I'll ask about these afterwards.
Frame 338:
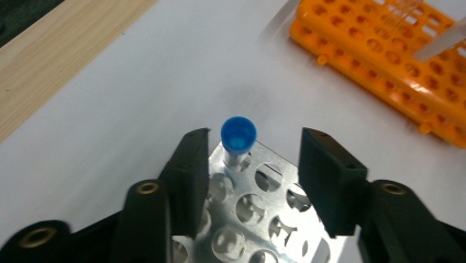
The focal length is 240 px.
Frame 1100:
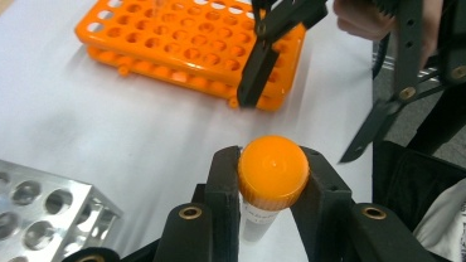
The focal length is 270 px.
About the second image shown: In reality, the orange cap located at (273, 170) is 0.023m wide.
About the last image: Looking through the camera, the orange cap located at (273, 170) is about 0.089m away.
